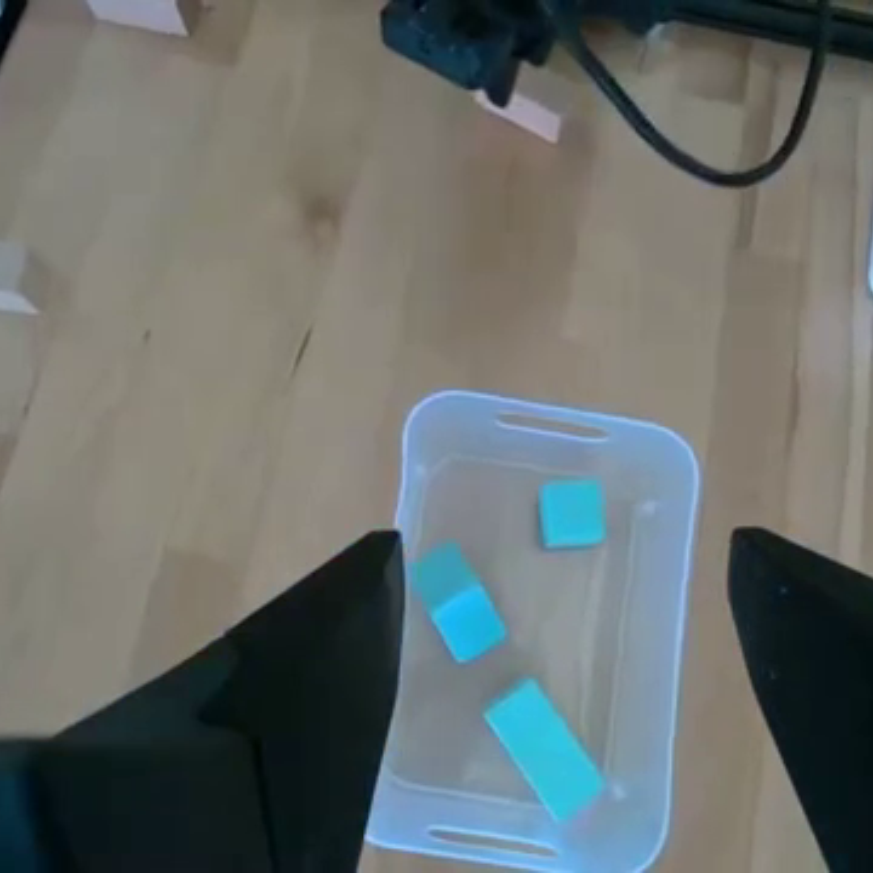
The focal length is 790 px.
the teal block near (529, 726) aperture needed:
0.028 m
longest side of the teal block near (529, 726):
0.061 m
